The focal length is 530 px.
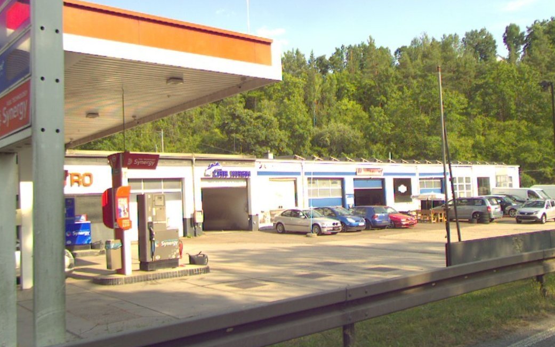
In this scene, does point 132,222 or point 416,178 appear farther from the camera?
point 416,178

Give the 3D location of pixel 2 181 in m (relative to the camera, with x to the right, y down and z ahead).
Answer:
(-3.42, 0.10, 6.44)

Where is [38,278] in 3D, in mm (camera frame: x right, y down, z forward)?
(-6144, 2603, 13321)

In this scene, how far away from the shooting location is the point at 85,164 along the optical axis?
82.0ft

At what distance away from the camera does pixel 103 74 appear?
480 inches

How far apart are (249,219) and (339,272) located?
734 inches

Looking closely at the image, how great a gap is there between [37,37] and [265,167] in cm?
2739

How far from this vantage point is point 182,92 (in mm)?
14902

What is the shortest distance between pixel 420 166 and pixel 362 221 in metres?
14.7

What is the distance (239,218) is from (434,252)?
16.3 meters

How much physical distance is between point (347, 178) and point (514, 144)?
54.1m

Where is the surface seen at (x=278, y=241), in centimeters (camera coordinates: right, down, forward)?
(4, 309, 2499)

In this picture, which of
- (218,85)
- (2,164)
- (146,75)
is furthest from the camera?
(218,85)

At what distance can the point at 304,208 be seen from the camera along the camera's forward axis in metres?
29.9

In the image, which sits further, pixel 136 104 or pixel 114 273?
pixel 136 104

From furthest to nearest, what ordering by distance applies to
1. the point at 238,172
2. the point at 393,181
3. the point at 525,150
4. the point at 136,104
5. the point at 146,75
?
the point at 525,150
the point at 393,181
the point at 238,172
the point at 136,104
the point at 146,75

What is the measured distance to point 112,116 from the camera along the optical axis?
18015 millimetres

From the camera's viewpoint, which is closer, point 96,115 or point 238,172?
point 96,115

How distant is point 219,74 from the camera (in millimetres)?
13104

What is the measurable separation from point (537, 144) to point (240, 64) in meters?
78.5

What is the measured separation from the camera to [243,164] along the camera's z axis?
31.4 meters

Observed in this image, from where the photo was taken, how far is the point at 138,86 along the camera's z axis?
540 inches

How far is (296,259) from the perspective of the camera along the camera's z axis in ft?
56.7
